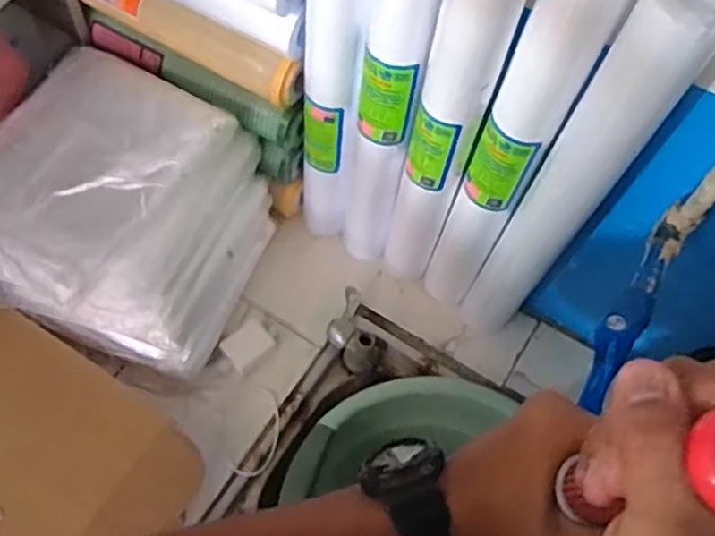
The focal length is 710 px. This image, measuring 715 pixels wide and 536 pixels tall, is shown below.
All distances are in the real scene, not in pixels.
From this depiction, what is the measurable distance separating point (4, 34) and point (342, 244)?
0.451 m

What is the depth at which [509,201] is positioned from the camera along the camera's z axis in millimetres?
705

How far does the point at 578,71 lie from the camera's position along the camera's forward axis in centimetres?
55.7

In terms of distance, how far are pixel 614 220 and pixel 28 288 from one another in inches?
24.37

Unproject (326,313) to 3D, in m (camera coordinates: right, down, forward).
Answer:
(-0.040, 0.058, 0.897)

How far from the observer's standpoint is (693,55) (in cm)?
47.3

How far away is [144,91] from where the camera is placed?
764mm

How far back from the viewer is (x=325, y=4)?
63.1 centimetres

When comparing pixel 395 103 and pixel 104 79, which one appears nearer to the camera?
pixel 395 103

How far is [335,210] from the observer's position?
90.9cm

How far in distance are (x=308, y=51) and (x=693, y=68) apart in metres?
0.345

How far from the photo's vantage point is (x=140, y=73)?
774mm

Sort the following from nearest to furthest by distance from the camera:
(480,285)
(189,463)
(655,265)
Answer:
1. (655,265)
2. (189,463)
3. (480,285)

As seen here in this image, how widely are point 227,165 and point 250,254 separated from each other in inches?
4.58

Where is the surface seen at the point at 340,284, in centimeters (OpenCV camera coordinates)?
(-2.3, 2.1, 91.4)

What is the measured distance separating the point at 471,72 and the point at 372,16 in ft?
0.345

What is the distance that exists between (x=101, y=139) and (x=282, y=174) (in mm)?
207

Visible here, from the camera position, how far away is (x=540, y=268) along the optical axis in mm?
756

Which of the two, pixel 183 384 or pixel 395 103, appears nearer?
pixel 395 103

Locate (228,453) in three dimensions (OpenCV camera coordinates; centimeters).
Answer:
(-14.8, 21.2, 80.4)

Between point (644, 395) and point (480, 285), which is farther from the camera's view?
point (480, 285)

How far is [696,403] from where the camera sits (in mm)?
246

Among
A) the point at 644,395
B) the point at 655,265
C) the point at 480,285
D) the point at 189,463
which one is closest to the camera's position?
the point at 644,395
